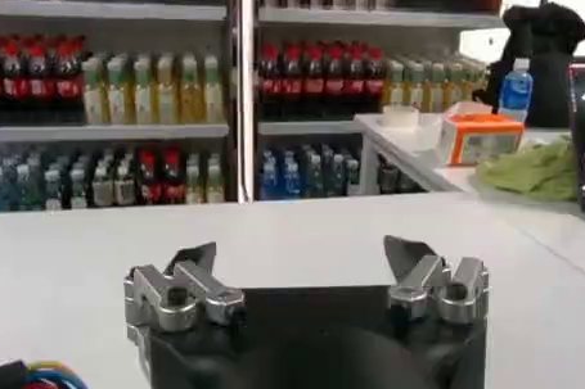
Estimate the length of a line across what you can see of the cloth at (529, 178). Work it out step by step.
True size ~ 8.9 cm
Edge pixels: (522, 149), (535, 198)
Size in the image = sqrt((535 - 522)**2 + (198 - 149)**2) = 51 px
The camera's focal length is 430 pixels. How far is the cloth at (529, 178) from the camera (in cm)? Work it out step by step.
Depth = focal length * true size / size in the image = 430 * 8.9 / 51 = 75.0 cm
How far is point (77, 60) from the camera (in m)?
1.270
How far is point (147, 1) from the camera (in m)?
1.268
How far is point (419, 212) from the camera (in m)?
0.653
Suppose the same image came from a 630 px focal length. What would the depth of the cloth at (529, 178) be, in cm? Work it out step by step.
Depth = focal length * true size / size in the image = 630 * 8.9 / 51 = 109.9 cm
